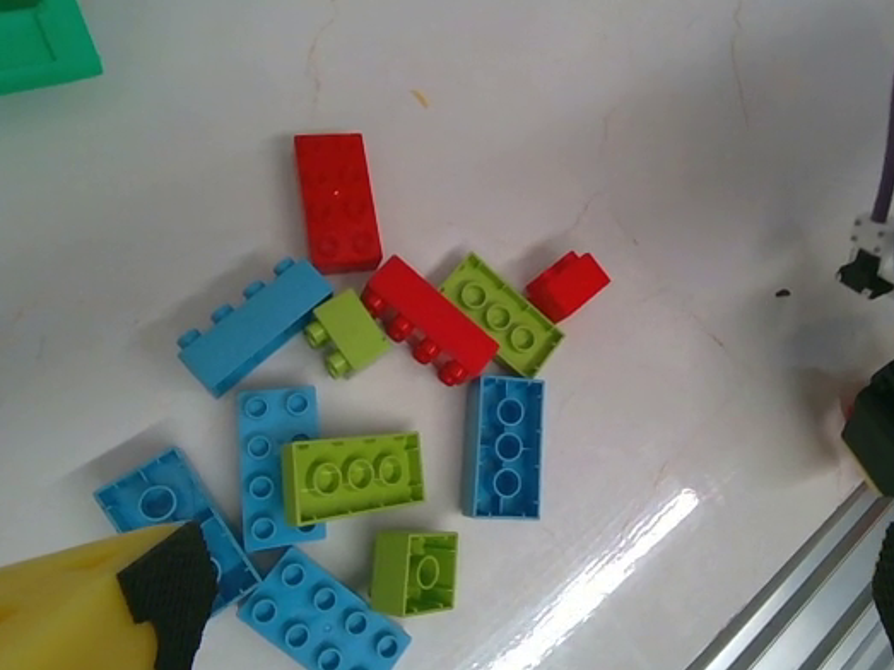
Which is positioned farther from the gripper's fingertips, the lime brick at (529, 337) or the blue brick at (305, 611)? The lime brick
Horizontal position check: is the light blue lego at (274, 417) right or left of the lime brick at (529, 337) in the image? Left
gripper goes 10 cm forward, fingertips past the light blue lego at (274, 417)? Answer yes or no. No
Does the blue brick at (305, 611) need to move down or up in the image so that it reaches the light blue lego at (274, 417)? Up
